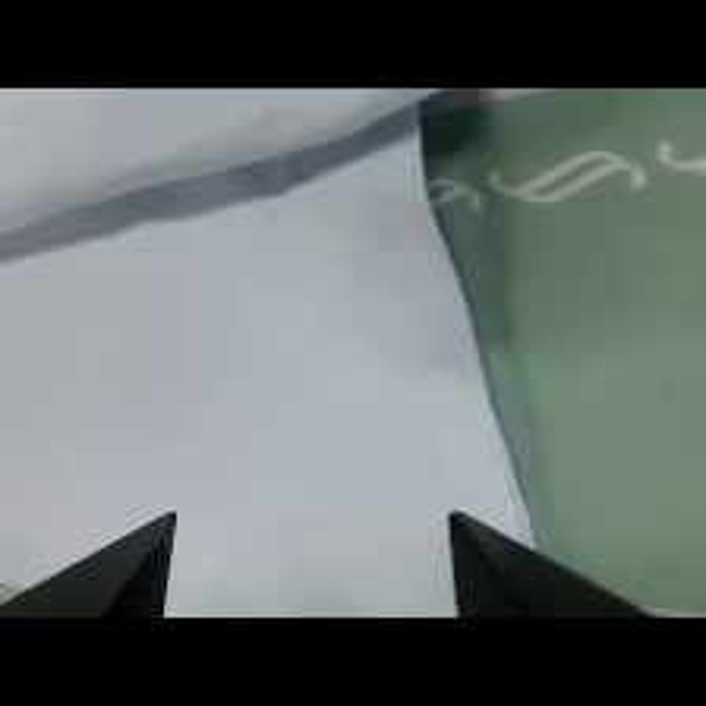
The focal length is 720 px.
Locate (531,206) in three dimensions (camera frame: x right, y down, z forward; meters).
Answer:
(0.053, -0.044, 0.170)

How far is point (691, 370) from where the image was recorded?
16.9 cm

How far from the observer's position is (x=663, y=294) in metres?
0.17

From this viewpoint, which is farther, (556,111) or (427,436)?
(427,436)

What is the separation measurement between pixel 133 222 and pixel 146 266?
15mm

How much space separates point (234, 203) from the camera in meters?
0.21

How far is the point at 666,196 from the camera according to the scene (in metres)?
0.16

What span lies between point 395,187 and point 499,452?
0.263 ft

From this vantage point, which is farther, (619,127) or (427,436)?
(427,436)

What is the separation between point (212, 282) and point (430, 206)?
0.261 feet

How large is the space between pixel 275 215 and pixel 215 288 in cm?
3.7

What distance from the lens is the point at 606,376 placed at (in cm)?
18.0

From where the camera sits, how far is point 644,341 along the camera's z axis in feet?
0.56

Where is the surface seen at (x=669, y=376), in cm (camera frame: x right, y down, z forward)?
(8.6, -0.4, 17.2)

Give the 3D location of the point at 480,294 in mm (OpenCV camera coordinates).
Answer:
(45, -25, 187)

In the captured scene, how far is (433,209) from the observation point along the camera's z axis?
18.2cm

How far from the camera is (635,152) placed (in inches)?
6.09

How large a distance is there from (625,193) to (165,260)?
140mm

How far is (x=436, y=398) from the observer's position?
209mm

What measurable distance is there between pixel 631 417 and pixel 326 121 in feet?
0.35
